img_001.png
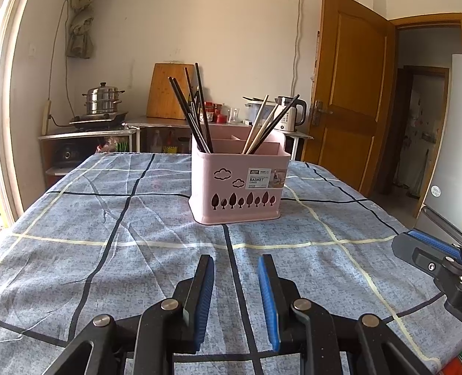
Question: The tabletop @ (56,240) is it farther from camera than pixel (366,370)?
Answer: Yes

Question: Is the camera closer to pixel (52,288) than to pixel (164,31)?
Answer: Yes

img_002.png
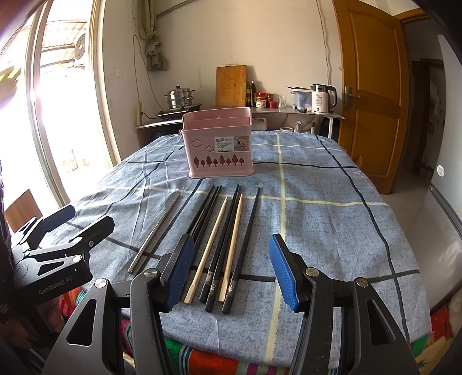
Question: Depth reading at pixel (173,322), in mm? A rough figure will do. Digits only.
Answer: 138

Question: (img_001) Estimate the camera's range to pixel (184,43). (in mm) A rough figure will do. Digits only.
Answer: 1474

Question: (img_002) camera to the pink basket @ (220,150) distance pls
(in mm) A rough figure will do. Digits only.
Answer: 361

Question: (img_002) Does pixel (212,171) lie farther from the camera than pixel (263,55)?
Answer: No

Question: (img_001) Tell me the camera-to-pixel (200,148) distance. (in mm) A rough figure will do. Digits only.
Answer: 309

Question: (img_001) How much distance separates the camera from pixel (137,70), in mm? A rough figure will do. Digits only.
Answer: 1492

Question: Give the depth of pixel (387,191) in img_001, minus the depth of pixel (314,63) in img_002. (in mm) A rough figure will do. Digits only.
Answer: 1658

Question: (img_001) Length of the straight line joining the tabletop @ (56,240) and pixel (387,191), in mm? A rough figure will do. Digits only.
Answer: 3722

